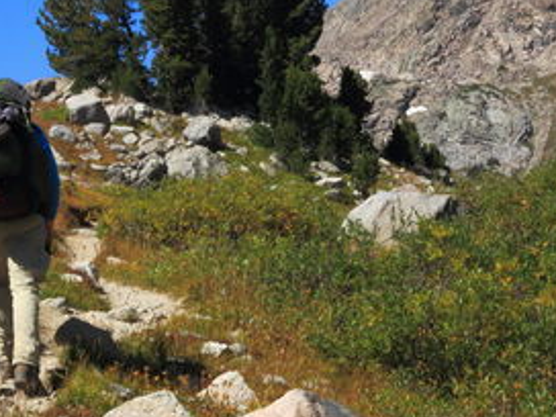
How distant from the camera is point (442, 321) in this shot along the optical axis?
9.87 metres

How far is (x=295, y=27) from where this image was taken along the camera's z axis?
132ft

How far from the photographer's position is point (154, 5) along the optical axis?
36.9 metres

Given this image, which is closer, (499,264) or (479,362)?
(479,362)

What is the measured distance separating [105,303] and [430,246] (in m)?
4.48

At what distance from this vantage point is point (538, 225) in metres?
15.7

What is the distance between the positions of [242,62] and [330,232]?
22.8m

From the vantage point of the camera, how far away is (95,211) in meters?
18.4

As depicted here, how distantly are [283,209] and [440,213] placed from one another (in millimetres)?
2784

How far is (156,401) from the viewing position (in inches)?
292

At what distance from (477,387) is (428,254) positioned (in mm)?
4745

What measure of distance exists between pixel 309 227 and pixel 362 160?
10.7 m

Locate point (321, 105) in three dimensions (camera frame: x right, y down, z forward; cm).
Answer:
(143, -336, 3197)

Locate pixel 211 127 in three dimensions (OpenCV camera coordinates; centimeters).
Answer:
(-201, -245, 2982)

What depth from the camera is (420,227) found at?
15076 millimetres

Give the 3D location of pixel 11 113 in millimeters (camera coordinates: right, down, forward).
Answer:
(-1979, -705, 7277)

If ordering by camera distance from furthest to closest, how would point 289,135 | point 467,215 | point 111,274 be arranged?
point 289,135 > point 467,215 > point 111,274

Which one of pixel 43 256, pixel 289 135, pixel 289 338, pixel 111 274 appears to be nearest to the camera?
pixel 43 256

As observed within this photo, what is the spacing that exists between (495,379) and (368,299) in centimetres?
253

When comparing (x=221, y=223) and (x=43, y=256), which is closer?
(x=43, y=256)

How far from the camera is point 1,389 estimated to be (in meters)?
7.82

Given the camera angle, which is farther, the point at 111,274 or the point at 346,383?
the point at 111,274

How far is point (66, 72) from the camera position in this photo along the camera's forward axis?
4234cm
